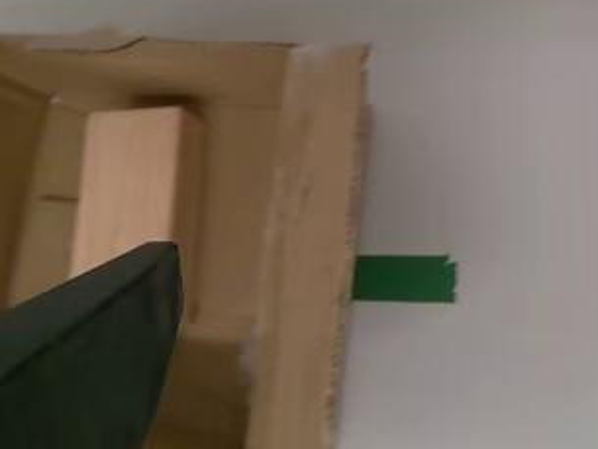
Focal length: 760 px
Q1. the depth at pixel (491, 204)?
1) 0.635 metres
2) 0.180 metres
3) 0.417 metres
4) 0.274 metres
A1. 3) 0.417 metres

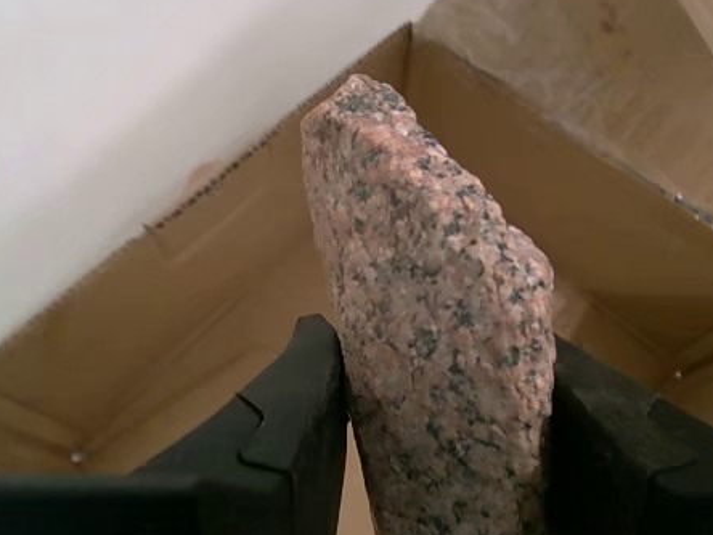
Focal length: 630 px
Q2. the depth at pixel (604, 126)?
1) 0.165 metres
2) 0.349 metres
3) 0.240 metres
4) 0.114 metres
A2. 3) 0.240 metres

